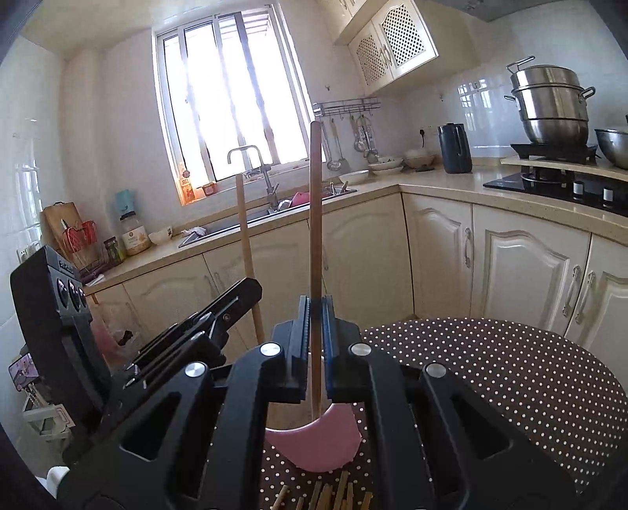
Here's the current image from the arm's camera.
Which one's nearer, point <408, 248> or point <216, 161>?
Point <408, 248>
What distance is point <338, 179> from the camera at? Write numbers in words.
One hundred thirty-seven centimetres
How much further away from here is point <328, 101> than point <143, 316>? Write numbers in words.
Fifty-one centimetres
So is point <468, 130> further from the camera than 150 centimetres, would you say?
No
